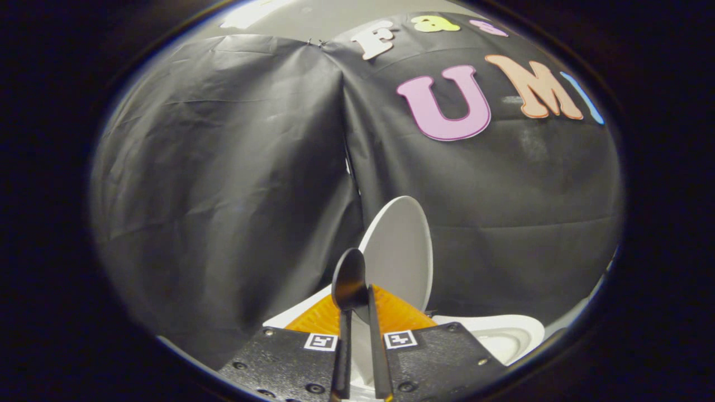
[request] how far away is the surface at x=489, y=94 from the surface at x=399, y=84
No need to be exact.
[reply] About 32 centimeters.
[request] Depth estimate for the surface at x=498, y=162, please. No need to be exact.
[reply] Around 37 centimeters.
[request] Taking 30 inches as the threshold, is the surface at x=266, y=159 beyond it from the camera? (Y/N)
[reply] N.
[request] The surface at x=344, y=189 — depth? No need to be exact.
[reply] Roughly 50 centimeters from the viewpoint.
